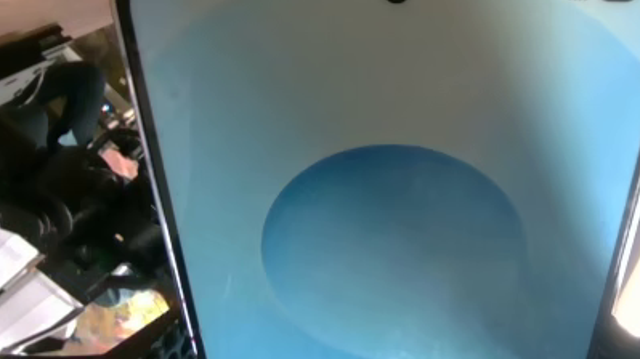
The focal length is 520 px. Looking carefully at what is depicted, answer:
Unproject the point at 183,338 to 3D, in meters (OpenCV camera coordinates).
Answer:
(-0.022, 0.026, 0.092)

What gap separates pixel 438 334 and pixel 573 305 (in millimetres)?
23

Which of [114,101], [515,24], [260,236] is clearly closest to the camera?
[515,24]

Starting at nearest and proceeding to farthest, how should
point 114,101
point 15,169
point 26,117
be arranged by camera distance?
point 15,169, point 26,117, point 114,101

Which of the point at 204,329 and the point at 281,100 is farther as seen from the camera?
the point at 204,329

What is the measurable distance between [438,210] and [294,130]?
0.079ft

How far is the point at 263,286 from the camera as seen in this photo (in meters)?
0.087

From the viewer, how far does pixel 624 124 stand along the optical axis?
0.065m

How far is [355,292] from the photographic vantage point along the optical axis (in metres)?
0.085

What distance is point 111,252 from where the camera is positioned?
47.7 centimetres

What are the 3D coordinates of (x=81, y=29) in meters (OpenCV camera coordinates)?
(-0.278, -0.178, 0.648)

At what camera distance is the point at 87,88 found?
1.699m

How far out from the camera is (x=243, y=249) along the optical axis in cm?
8.4

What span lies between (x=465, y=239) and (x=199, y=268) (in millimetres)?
42

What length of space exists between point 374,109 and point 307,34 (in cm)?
1.3

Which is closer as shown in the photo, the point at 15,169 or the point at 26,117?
the point at 15,169

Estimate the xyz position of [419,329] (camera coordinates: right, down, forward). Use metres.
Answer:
(0.017, 0.025, 0.087)

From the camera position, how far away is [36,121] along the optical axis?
53.3cm

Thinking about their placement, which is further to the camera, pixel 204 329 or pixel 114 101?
pixel 114 101

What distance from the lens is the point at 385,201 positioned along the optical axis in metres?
0.076

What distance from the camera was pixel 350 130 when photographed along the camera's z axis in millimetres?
72

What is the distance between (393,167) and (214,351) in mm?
47

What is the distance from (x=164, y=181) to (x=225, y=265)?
16mm
